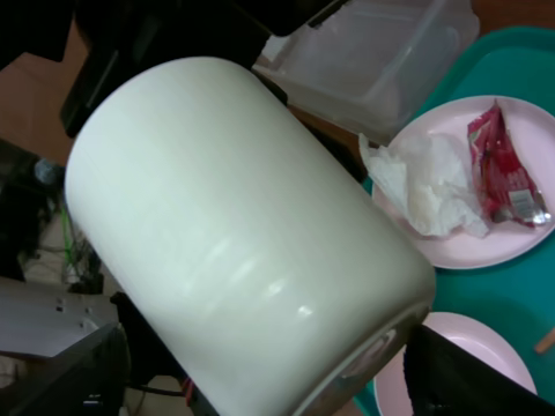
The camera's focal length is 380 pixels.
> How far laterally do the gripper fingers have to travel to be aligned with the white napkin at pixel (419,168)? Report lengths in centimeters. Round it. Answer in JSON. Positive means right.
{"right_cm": 17}
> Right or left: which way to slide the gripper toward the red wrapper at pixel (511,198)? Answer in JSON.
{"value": "right"}
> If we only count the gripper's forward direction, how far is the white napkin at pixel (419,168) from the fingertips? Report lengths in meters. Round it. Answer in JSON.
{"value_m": 0.32}
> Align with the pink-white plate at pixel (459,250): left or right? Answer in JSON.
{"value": "right"}
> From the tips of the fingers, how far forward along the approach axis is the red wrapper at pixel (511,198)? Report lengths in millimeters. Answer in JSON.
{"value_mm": 245}
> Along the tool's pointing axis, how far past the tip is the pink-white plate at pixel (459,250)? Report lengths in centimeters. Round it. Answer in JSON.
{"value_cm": 24}
